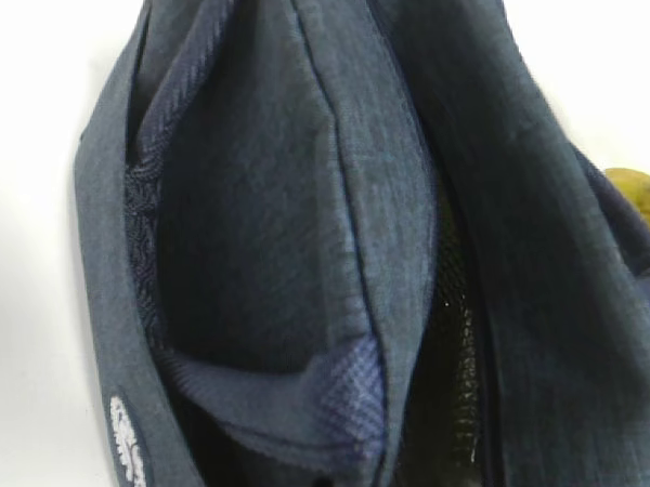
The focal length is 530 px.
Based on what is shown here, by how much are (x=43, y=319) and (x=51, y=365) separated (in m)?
0.020

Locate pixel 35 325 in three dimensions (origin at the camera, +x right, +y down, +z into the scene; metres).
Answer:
(-0.129, 0.036, 0.240)

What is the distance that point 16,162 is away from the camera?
0.812ft

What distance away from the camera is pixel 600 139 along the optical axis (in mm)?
345

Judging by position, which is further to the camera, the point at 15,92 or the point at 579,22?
the point at 579,22

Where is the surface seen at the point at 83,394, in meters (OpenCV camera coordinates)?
(-0.107, 0.067, 0.242)

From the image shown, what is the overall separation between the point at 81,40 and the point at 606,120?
0.317m

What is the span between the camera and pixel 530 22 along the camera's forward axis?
34.0cm

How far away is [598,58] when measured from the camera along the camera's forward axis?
13.92 inches

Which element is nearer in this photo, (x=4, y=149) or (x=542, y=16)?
(x=4, y=149)

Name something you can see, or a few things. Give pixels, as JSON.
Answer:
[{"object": "bag fabric", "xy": [308, 248]}]

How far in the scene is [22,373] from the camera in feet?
0.776

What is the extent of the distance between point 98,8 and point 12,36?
42 mm

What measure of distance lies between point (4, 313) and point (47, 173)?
0.214ft

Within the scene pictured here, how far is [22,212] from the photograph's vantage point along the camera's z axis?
9.66 inches

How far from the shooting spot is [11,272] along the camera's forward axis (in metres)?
0.241

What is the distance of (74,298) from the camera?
9.67 inches
